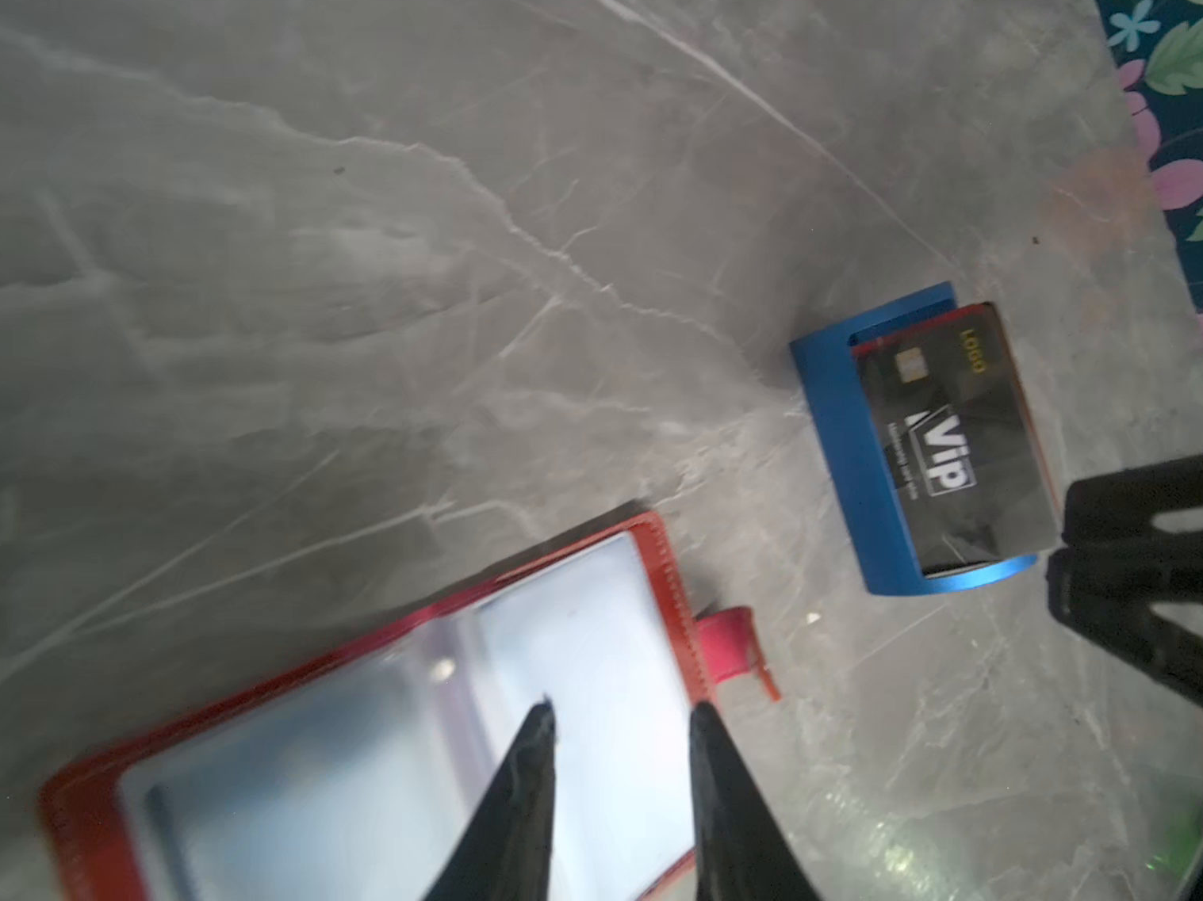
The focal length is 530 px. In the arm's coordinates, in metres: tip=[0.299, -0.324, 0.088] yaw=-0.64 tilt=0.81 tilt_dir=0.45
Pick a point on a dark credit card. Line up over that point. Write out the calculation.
Dark credit card: at (938, 371)
Where the gripper would land: (538, 663)
Gap right in the image ~ 0.138 m
Gap up in the image ~ 0.091 m
Image right, in the arm's axes = (cos(yaw), sin(yaw)) = (cos(-0.64), sin(-0.64)) = (0.802, -0.597)
Image up, in the arm's axes = (-sin(yaw), cos(yaw)) = (0.597, 0.802)
Move = gap right * image right + gap up * image up = 0.138 * (0.802, -0.597) + 0.091 * (0.597, 0.802) = (0.165, -0.009) m
New position = tip + move = (0.299, -0.324) + (0.165, -0.009) = (0.464, -0.333) m
Length of the move = sqrt(0.165**2 + (-0.009)**2) = 0.165 m
Lined up before moving (within 0.02 m)? 0.165 >= 0.02, so no
